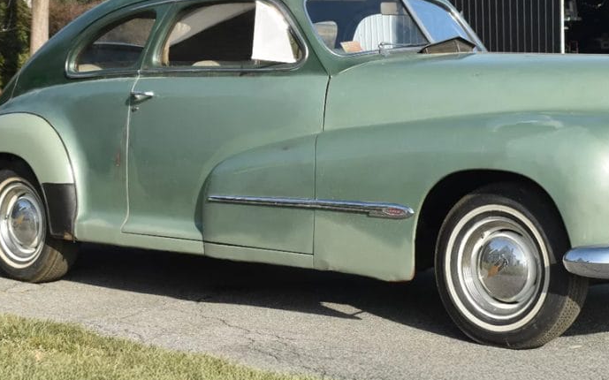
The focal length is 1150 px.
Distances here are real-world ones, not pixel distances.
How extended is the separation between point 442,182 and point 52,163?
8.89 ft

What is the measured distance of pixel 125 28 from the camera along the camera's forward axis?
7.18 m

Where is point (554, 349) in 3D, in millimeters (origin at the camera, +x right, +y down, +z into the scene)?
(1179, 753, 5369)

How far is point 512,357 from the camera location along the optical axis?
524cm

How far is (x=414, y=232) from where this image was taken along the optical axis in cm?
553

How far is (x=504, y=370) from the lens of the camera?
5032 mm

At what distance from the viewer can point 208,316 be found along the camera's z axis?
6280 millimetres

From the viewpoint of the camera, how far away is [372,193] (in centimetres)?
565

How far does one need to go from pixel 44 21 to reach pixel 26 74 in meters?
19.7

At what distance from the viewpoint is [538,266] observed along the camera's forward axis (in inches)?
206

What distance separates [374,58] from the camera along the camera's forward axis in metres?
6.13

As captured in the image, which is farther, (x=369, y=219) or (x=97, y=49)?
(x=97, y=49)

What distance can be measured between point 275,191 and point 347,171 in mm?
475

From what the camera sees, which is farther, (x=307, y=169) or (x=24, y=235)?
(x=24, y=235)

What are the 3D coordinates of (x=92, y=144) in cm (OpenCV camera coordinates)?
(-128, -28, 701)

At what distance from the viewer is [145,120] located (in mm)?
6751

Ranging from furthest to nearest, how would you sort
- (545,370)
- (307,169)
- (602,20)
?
(602,20)
(307,169)
(545,370)

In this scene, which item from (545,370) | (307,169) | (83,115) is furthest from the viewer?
(83,115)

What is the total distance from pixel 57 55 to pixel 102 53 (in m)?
0.38

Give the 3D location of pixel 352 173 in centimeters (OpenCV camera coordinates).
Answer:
(24, -8, 572)

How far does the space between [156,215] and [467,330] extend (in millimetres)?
2092

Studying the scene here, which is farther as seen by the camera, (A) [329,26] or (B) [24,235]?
(B) [24,235]

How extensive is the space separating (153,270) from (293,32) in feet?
7.68
